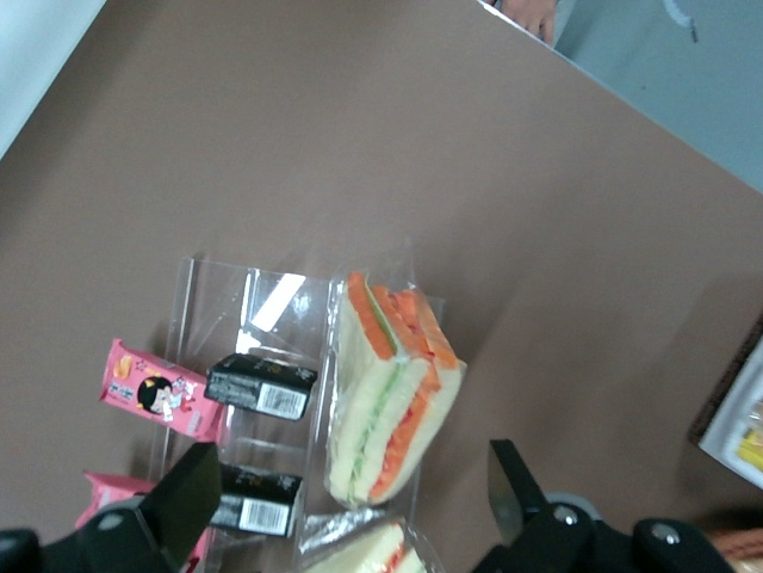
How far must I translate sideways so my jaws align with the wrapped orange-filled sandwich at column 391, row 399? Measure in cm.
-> 1.2 cm right.
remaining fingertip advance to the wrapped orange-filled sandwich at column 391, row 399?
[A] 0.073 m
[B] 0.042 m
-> [A]
